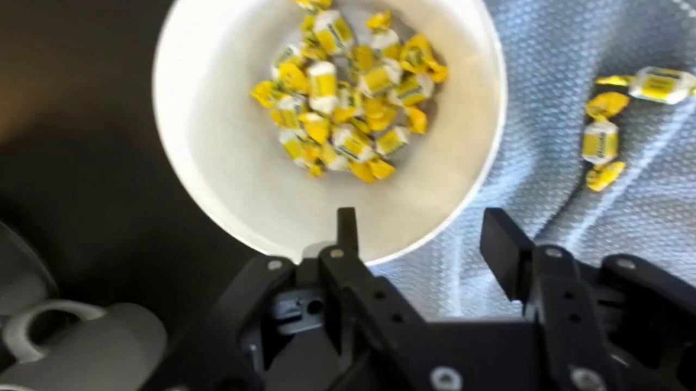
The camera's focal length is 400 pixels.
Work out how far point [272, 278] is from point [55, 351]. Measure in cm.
26.6 cm
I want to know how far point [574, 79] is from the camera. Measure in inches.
8.5 in
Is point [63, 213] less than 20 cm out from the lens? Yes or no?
no
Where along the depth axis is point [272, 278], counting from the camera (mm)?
110 mm
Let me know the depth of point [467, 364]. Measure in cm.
7.5 cm
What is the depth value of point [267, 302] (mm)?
102 mm
